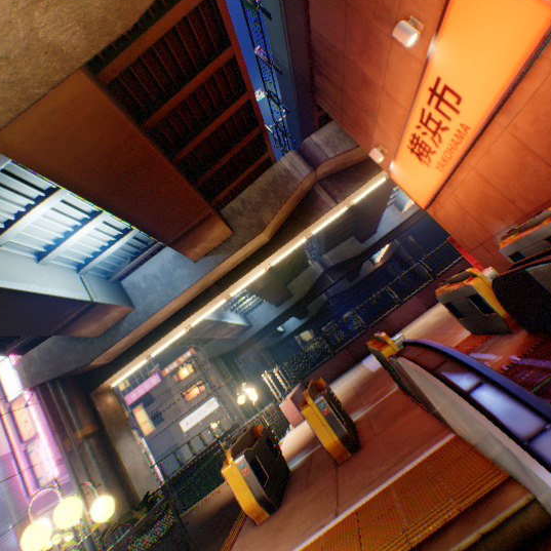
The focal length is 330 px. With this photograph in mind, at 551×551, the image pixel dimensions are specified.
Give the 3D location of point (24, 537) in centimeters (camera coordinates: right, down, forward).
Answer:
(-276, 284, 366)

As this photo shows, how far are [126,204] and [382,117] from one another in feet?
24.7

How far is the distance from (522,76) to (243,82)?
7247mm

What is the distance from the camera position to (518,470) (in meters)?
2.46

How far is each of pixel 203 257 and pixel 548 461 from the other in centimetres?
1303

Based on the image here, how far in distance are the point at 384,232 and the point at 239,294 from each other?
56.1 feet

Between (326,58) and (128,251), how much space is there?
10.1m

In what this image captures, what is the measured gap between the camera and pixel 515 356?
4779mm

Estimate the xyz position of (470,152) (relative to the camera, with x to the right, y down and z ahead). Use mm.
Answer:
(4268, -2738, 7245)

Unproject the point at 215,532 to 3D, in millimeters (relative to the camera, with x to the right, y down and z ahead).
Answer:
(-1265, 5303, 7148)

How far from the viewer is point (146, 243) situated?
1357cm

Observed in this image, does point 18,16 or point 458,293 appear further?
point 458,293

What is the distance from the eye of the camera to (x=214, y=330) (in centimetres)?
2709

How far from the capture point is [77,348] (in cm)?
1430

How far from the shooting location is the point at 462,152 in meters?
7.16

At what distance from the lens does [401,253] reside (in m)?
60.5

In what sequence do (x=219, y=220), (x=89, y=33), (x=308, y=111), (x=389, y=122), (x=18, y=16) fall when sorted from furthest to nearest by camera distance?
(x=308, y=111) → (x=219, y=220) → (x=389, y=122) → (x=89, y=33) → (x=18, y=16)

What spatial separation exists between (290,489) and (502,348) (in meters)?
4.40

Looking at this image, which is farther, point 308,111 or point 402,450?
point 308,111

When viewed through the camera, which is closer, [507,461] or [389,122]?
[507,461]

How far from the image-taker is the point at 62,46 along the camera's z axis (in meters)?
4.18

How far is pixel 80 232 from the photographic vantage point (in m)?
10.2

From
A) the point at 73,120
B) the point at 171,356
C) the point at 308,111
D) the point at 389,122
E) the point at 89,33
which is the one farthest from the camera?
the point at 171,356
